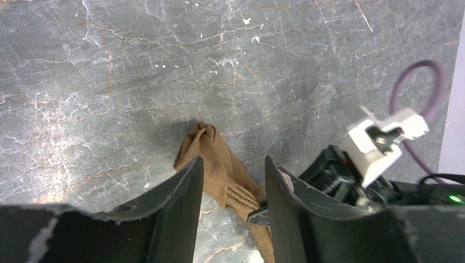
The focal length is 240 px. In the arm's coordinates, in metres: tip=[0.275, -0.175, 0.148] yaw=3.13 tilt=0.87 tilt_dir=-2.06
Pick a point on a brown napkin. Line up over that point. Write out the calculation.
Brown napkin: pixel (233, 188)
Spot straight below the gripper: (176, 134)
Error right in the image ≈ 0.054 m
Error up in the image ≈ -0.062 m
Image right, in the arm's axes = (cos(yaw), sin(yaw)) = (cos(3.13), sin(3.13)) = (-1.000, 0.012)
Image up, in the arm's axes = (-sin(yaw), cos(yaw)) = (-0.012, -1.000)
Move = error right × image right + error up × image up = 0.054 × (-1.000, 0.012) + (-0.062) × (-0.012, -1.000) = (-0.053, 0.063) m
New position = tip + move = (0.275, -0.175) + (-0.053, 0.063) = (0.222, -0.112) m
Distance to move = √((-0.053)² + 0.063²) = 0.082 m
Lined up before moving (within 0.02 m)? 0.082 ≥ 0.02, so no
